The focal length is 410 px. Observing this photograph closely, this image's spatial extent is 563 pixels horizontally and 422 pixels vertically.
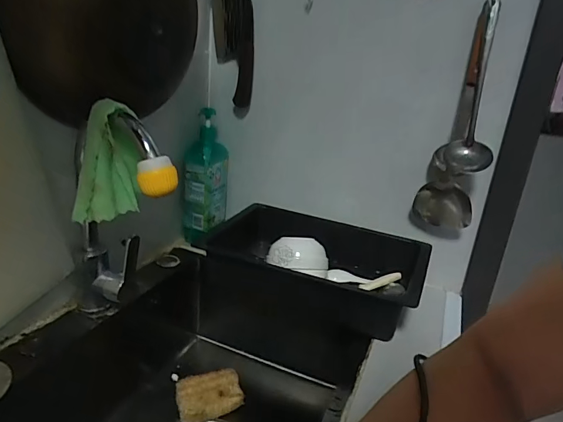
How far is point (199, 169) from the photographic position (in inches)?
31.30

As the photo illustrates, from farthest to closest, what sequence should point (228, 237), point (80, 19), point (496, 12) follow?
point (228, 237) > point (496, 12) > point (80, 19)

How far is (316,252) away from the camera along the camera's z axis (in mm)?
711

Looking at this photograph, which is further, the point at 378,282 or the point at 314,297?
the point at 378,282

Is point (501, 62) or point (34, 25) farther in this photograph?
point (501, 62)

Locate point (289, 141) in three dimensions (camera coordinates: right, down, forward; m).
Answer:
(0.016, -0.141, 0.828)

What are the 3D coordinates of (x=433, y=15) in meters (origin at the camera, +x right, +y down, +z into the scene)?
(0.257, -0.331, 0.694)

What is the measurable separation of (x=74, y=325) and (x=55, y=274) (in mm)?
79

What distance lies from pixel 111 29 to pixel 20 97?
173mm

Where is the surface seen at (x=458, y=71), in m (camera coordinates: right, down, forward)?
(0.377, -0.298, 0.877)

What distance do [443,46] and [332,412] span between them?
67.2 centimetres

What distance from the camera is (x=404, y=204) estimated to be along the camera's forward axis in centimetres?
120.5

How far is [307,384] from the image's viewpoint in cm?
77.9

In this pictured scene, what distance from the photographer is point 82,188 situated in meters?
0.503

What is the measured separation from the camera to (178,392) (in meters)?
0.673

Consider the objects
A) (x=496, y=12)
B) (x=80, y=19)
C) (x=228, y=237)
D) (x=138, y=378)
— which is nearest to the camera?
(x=80, y=19)

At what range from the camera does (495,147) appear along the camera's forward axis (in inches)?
26.54

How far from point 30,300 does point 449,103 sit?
3.006 feet

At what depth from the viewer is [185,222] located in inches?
33.28

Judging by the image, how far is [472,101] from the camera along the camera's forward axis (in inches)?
25.83

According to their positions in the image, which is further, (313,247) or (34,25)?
(313,247)

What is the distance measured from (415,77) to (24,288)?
0.767 meters

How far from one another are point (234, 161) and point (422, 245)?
411mm
